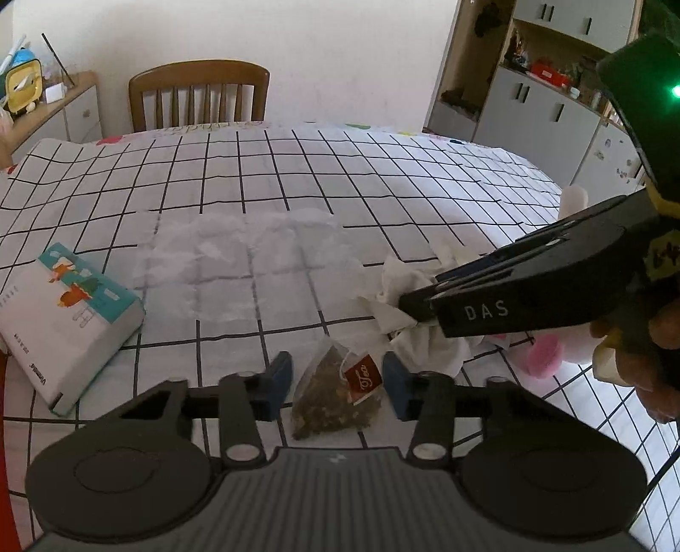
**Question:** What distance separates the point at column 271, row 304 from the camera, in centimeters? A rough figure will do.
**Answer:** approximately 20 centimeters

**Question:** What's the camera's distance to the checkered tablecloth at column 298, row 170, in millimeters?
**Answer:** approximately 323 millimeters

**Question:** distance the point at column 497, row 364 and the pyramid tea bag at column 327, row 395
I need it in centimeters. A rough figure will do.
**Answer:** approximately 12 centimeters

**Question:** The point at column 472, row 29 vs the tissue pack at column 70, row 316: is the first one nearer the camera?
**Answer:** no

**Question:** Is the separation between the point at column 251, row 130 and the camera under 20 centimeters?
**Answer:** no

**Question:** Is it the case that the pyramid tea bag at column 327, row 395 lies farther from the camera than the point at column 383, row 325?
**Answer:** no

